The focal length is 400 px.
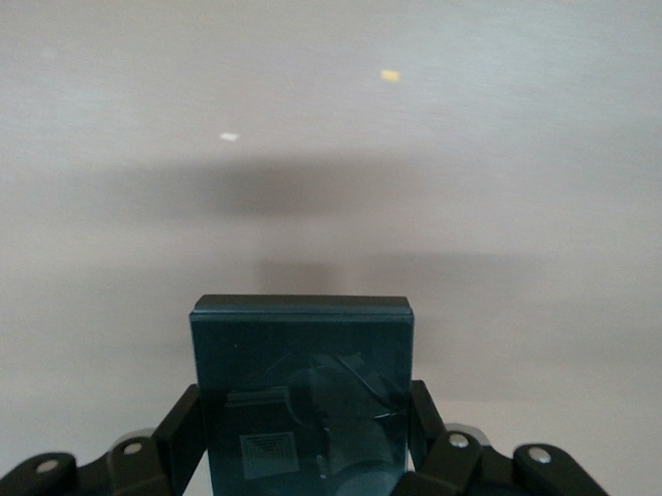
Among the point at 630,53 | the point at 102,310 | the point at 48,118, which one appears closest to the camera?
the point at 630,53

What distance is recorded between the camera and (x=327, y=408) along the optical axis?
134mm

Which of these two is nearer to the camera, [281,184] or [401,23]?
[401,23]

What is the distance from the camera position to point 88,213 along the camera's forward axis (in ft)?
0.711

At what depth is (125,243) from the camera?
8.63 inches

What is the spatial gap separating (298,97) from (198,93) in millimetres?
49

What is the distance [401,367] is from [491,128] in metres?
0.120

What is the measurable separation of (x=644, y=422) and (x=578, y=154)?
0.153 m

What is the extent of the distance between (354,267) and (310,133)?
7.1 centimetres

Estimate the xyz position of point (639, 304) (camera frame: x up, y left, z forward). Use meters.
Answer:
(-0.028, -0.154, 0.200)

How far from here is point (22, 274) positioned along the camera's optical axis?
231 mm

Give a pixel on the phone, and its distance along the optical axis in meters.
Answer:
[302, 389], 0.133 meters

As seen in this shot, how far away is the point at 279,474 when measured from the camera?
14.2 centimetres

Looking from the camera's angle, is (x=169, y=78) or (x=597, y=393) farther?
(x=597, y=393)

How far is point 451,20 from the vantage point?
174 millimetres

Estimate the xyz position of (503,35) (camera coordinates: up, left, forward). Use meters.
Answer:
(0.094, -0.074, 0.173)

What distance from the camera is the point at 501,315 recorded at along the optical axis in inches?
8.22

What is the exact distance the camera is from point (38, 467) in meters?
0.098
